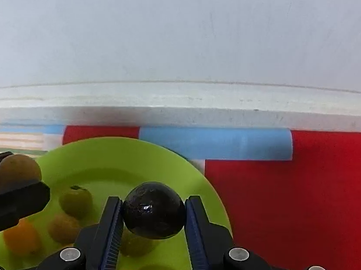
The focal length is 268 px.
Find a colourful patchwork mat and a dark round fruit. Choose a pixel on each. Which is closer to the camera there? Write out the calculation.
Colourful patchwork mat: pixel (301, 202), depth ≈ 20.6 cm
Dark round fruit: pixel (154, 210), depth ≈ 10.0 cm
Compare the depths: 10.0 < 20.6
Closer to the camera: dark round fruit
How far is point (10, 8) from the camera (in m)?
0.21
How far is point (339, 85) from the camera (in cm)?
21.9
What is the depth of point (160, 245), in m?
0.20
